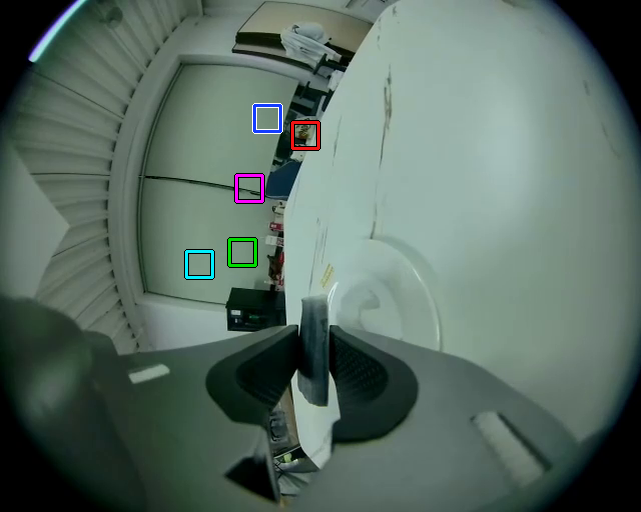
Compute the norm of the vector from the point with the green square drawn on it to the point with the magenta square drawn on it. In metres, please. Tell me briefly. 0.93 metres
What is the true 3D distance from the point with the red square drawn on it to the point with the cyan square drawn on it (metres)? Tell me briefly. Close to 2.46 metres.
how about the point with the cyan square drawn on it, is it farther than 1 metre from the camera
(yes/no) Yes.
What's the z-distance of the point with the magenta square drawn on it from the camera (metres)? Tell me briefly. Estimated at 1.87 metres.
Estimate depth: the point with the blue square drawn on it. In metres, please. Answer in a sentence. I'd estimate 1.58 metres.
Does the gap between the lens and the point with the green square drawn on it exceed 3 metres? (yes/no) No.
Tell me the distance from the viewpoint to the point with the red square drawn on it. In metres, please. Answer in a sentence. That's 1.83 metres.
